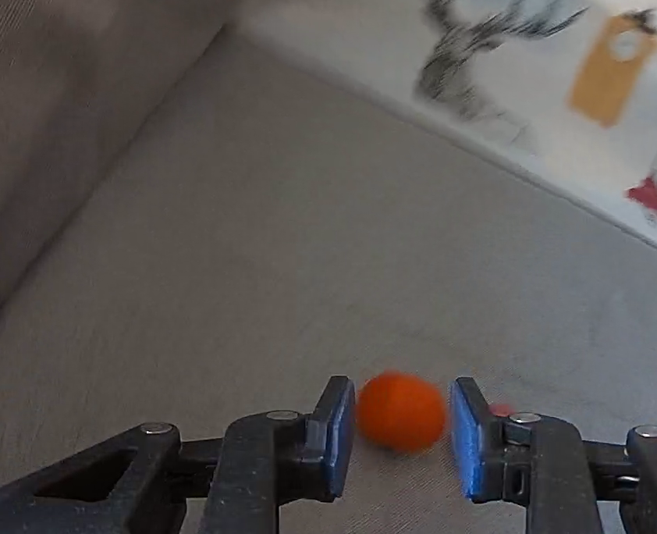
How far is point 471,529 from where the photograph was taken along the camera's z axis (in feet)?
0.781

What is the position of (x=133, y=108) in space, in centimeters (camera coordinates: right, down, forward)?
(-8.9, -7.0, 24.5)

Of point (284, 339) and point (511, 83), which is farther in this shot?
point (511, 83)

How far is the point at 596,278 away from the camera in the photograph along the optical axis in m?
0.404

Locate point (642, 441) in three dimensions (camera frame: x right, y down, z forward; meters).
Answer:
(0.053, 0.031, 0.086)

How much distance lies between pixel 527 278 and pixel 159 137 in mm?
246

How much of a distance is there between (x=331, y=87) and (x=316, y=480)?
0.351m

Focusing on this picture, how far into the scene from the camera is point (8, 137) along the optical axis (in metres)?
0.146

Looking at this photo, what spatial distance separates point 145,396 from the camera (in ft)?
0.689

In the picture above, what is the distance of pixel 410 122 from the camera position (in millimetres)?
425

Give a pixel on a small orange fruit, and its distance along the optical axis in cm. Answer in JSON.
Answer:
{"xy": [402, 413], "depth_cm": 23.1}

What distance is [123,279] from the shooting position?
0.230 metres

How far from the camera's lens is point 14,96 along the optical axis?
14.3 centimetres

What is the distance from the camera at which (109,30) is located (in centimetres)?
17.6

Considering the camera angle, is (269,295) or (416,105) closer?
(269,295)

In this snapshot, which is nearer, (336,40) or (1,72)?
(1,72)

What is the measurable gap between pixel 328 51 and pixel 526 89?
0.638 feet

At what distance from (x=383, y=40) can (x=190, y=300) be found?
12.78 inches
